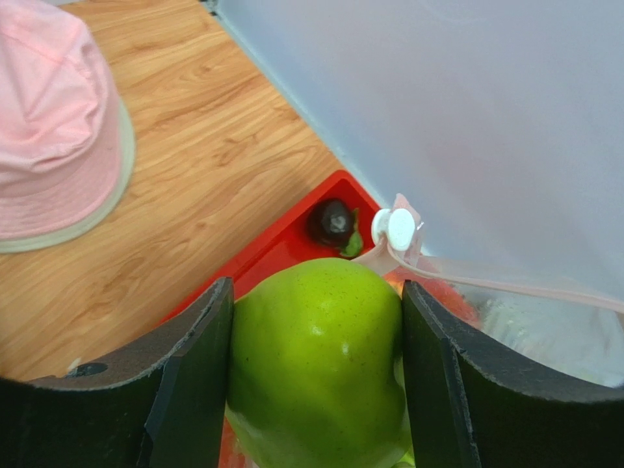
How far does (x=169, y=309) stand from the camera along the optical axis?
461mm

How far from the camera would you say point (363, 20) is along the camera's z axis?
0.604 m

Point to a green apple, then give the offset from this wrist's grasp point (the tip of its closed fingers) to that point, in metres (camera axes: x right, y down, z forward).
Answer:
(316, 366), offset (-0.002, 0.015, -0.035)

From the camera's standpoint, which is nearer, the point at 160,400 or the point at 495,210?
the point at 160,400

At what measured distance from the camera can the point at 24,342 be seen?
0.386m

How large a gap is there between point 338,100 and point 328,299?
0.630m

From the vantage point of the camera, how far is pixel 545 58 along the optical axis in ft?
1.636

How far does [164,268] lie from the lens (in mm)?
476

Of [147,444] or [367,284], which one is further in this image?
[367,284]

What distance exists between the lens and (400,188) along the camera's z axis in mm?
730

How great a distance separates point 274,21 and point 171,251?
43.4 cm

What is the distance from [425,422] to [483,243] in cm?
64.1

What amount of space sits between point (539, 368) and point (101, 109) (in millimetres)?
436

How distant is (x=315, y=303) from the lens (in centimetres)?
12.3

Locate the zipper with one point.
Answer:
[526,292]

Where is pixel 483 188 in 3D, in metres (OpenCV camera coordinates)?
(0.263, -0.069, 0.637)

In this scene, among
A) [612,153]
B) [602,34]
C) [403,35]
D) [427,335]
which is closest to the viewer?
[427,335]

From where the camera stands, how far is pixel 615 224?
0.555 meters

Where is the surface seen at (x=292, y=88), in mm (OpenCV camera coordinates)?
(-35, -258, 749)
